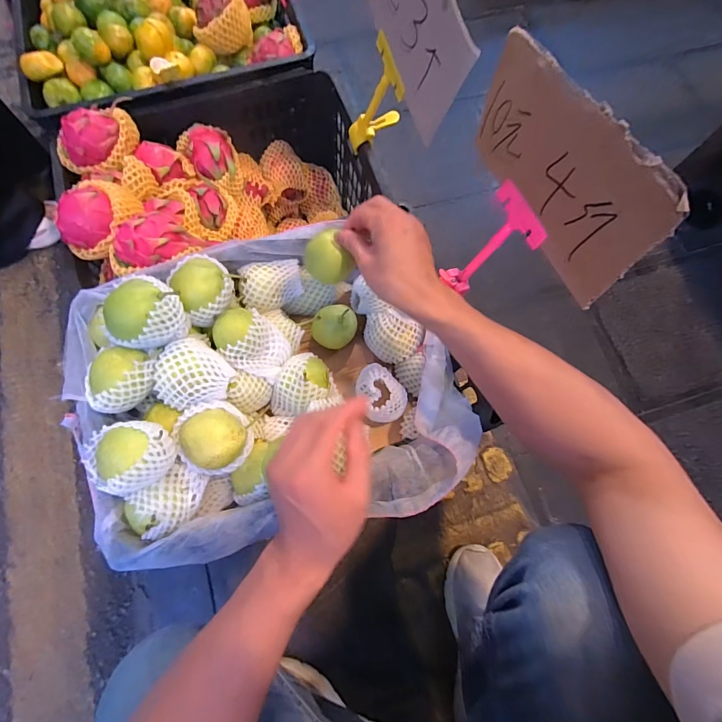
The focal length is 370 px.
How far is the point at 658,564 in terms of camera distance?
27.5 centimetres

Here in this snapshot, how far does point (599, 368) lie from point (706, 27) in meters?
1.221

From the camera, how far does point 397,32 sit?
0.434m

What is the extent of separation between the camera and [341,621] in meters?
0.649

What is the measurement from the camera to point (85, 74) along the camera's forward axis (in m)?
0.598

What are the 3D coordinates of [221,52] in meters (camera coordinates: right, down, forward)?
(-0.267, -0.585, 0.683)

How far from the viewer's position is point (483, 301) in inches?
34.18

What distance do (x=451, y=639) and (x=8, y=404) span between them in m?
1.056

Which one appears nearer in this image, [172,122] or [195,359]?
[195,359]

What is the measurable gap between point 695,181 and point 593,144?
0.891m

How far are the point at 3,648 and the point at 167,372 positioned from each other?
78.6 centimetres

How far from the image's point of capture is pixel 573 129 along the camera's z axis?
1.061ft

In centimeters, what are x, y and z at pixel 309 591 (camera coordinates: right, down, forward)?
(-4.0, 17.3, 28.2)

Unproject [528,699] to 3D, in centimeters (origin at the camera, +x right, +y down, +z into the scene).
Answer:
(13.5, 27.5, 31.4)

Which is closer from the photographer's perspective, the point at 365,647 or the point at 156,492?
the point at 156,492

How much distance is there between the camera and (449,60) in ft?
1.214

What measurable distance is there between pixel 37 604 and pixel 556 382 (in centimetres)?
103.1

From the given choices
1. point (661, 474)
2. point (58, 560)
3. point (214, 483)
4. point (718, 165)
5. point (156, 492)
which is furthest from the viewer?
point (718, 165)

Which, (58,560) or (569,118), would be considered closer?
(569,118)

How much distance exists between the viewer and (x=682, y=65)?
3.550 feet

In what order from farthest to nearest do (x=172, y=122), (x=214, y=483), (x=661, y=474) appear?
(x=172, y=122) → (x=214, y=483) → (x=661, y=474)

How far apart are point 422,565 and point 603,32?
1.598 meters

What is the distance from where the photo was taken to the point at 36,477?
2.604 ft
